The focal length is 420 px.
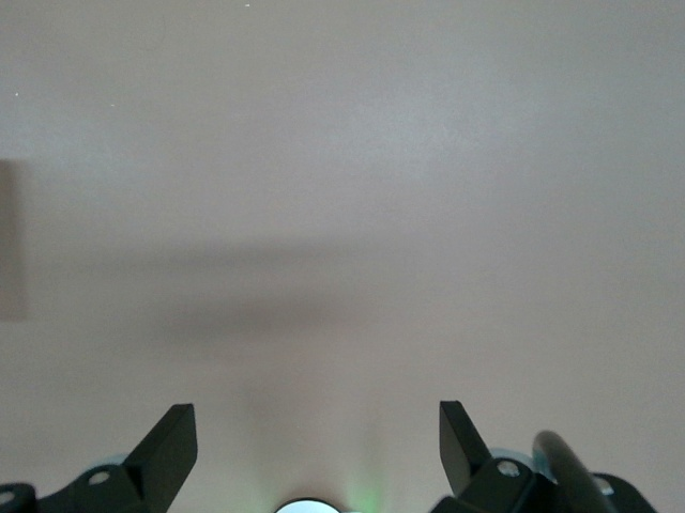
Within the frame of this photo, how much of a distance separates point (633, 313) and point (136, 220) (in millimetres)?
784

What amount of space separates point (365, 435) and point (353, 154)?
1.497ft

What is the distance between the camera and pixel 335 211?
2.041 ft

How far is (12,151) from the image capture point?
24.05 inches

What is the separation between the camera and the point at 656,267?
0.630 meters

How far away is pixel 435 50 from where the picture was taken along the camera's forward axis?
57.9 cm

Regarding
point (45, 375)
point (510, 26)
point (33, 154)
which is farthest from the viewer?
point (45, 375)

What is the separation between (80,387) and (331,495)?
459mm

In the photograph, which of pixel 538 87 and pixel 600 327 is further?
pixel 600 327

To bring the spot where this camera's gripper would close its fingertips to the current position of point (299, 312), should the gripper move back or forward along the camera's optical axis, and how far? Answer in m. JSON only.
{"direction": "forward", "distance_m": 0.487}

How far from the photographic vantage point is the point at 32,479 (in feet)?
2.333

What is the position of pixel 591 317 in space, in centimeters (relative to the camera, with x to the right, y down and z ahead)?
(38.7, 9.4, 64.6)

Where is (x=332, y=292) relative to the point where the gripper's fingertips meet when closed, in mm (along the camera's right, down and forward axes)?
(-9, -7, 481)

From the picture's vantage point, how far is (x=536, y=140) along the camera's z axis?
1.966 ft

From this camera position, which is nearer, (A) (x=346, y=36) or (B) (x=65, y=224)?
(A) (x=346, y=36)

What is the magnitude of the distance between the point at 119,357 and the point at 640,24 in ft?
3.023

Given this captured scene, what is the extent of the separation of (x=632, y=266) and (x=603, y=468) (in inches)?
13.77

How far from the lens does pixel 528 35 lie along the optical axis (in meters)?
0.574

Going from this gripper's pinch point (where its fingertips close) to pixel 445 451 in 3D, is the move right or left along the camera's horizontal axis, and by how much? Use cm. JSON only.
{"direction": "right", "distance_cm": 4.4}

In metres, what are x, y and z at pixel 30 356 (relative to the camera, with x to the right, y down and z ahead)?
(-0.515, 0.161, 0.671)

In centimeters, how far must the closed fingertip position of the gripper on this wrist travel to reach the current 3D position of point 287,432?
58.1

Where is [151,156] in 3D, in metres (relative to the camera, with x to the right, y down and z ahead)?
(-0.287, -0.151, 0.610)

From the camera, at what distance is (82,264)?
2.106 ft

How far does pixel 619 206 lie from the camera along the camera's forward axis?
24.19 inches

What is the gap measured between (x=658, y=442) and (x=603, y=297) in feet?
0.913

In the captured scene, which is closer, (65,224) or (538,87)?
(538,87)

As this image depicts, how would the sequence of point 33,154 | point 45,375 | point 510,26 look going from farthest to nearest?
point 45,375
point 33,154
point 510,26
